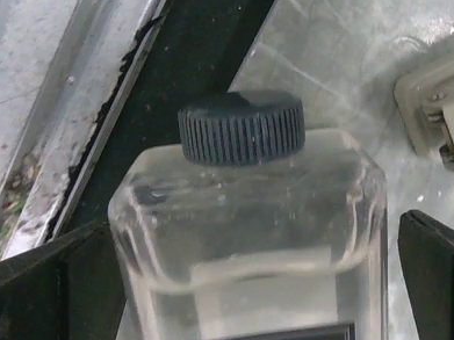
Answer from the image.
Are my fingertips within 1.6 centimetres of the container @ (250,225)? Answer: no
